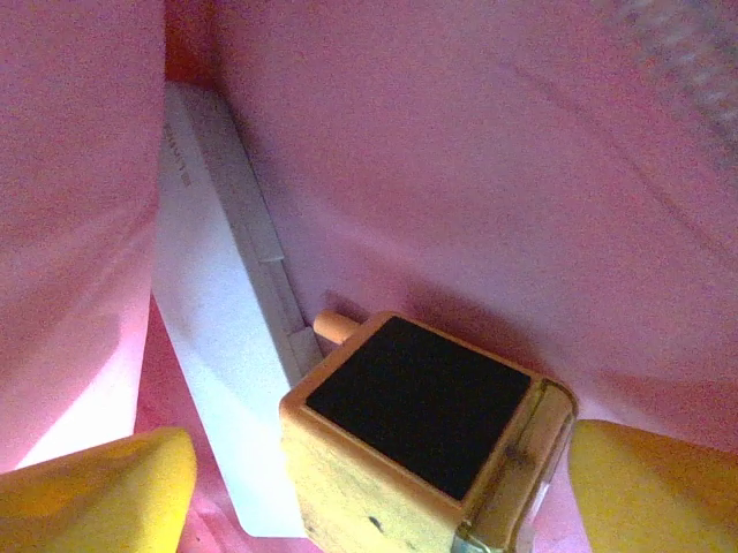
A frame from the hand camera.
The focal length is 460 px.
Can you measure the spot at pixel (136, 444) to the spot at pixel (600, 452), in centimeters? Roughly 8.4 cm.
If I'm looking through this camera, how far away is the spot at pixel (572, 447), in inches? Roughly 3.6 in from the viewpoint.
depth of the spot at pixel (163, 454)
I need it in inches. I'd estimate 3.2 in.
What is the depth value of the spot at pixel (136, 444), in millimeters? It's 82 mm away.
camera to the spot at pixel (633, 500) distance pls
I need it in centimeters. 7.1 cm from the camera.
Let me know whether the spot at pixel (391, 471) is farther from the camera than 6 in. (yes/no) no
